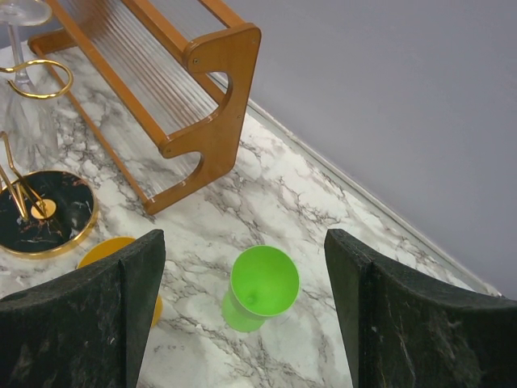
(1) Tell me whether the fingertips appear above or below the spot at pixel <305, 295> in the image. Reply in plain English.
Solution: The fingertips appear above the spot at pixel <305, 295> in the image.
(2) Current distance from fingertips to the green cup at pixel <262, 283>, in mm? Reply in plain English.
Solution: Measured from the fingertips, the green cup at pixel <262, 283> is 316 mm away.
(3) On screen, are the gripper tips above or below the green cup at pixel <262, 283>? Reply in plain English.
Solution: The gripper tips appear above the green cup at pixel <262, 283> in the image.
